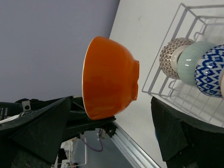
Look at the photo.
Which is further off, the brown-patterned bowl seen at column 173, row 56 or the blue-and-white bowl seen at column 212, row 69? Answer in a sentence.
Of the brown-patterned bowl seen at column 173, row 56 and the blue-and-white bowl seen at column 212, row 69, the one sitting further away is the brown-patterned bowl.
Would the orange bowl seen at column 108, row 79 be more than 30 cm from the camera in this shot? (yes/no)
no
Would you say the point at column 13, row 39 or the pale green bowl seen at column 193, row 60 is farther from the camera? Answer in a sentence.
Of the point at column 13, row 39 and the pale green bowl seen at column 193, row 60, the one with the larger depth is the point at column 13, row 39.
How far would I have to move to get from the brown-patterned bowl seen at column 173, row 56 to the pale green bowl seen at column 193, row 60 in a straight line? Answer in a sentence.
As the crow flies, the brown-patterned bowl seen at column 173, row 56 to the pale green bowl seen at column 193, row 60 is 5.3 cm.
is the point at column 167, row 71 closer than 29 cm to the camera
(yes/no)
no
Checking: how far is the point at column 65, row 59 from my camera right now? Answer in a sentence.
The range from the camera to the point at column 65, row 59 is 86.6 cm.
